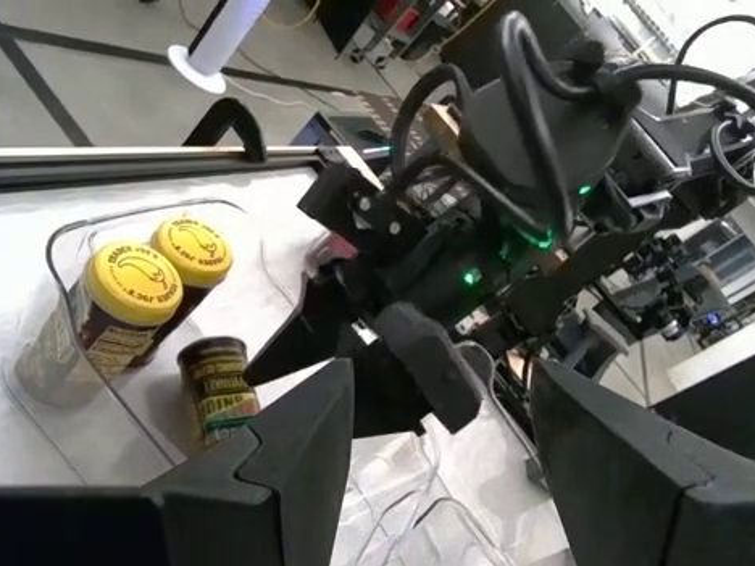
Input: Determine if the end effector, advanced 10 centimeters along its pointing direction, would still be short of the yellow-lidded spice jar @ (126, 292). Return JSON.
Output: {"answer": true}
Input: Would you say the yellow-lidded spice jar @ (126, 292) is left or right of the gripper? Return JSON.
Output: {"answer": "left"}
